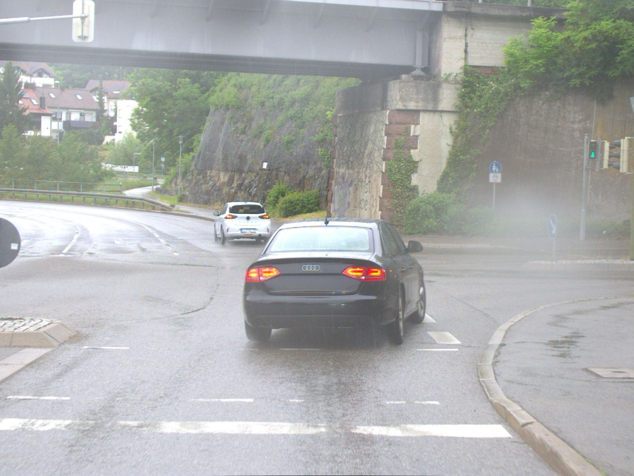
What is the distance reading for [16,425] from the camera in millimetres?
9434

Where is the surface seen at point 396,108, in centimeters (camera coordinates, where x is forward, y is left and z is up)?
(4896, -288, 462)

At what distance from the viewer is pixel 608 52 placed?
146 ft

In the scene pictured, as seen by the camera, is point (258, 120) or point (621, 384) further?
point (258, 120)

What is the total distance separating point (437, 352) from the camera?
14558mm

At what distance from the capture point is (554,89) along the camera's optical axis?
46.4 m

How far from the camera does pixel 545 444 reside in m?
8.71

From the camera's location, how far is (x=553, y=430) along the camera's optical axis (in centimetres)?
912

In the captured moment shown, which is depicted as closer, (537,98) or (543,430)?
(543,430)

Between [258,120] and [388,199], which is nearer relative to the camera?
[388,199]

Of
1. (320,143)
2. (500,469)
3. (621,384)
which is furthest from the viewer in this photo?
(320,143)

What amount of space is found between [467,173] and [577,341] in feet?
106

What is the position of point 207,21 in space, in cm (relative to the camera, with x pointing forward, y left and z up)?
(4719, 382, 746)

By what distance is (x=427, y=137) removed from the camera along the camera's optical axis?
48.0 m

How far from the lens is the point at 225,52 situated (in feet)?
155

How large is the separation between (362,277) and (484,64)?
35.0m

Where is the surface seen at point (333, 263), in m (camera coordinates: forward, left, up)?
(14.12, -0.17, -0.26)

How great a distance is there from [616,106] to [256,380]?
115 feet

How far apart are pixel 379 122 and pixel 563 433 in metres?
42.5

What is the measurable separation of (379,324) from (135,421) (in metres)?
4.76

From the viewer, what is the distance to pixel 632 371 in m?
12.8

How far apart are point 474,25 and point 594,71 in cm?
519

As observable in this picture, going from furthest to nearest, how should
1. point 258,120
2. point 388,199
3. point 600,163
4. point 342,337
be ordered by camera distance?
point 258,120 → point 388,199 → point 600,163 → point 342,337
